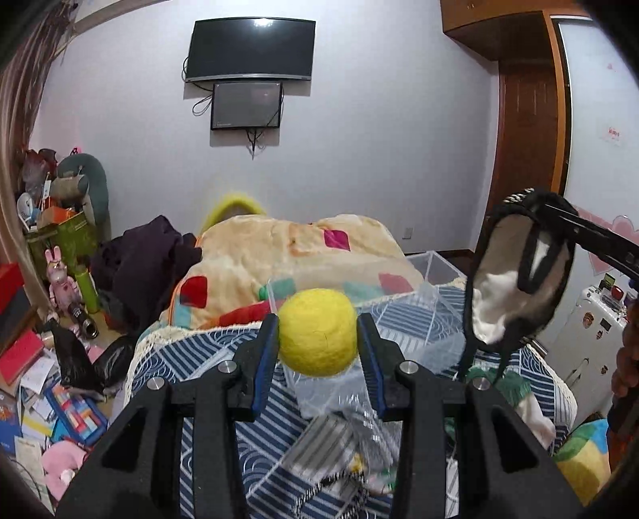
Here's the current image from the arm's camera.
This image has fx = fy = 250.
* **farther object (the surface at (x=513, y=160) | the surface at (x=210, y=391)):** the surface at (x=513, y=160)
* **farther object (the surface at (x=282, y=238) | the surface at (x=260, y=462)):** the surface at (x=282, y=238)
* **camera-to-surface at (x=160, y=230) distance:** 62 centimeters
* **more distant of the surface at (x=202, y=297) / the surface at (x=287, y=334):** the surface at (x=202, y=297)
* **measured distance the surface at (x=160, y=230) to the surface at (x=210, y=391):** 72 centimeters
